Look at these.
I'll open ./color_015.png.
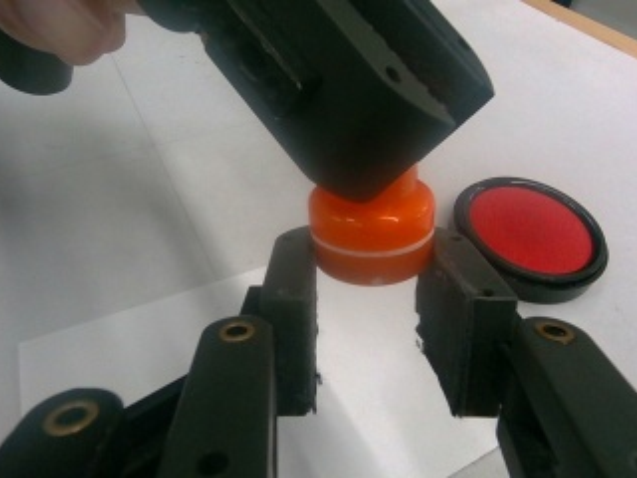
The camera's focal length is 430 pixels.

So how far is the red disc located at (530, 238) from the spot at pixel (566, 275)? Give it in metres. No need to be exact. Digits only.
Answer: 0.02
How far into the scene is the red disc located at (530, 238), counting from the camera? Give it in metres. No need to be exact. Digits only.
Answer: 0.19
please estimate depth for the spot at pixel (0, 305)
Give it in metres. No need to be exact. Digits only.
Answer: 0.17
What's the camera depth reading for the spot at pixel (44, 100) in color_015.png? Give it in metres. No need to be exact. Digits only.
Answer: 0.26
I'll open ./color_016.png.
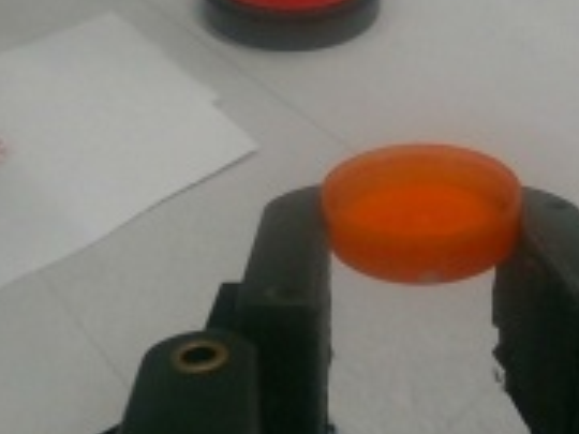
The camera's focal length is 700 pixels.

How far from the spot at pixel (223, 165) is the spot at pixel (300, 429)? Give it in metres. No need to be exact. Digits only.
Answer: 0.14
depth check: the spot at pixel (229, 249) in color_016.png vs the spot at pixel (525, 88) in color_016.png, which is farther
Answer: spot at pixel (525, 88) in color_016.png
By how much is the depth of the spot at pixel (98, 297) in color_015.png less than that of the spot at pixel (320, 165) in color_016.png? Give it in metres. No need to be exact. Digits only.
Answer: 0.04
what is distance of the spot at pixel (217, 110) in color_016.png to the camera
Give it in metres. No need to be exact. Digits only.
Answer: 0.23
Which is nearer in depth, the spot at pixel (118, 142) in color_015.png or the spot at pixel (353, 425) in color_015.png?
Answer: spot at pixel (353, 425) in color_015.png
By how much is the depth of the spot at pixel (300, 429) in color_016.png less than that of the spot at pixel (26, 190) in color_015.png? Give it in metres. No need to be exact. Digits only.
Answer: 0.14
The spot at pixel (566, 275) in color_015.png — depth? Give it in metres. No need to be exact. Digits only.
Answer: 0.18
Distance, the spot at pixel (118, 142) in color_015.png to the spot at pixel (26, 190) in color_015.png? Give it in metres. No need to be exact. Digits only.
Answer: 0.05
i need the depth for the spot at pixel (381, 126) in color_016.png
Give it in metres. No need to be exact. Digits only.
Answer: 0.22
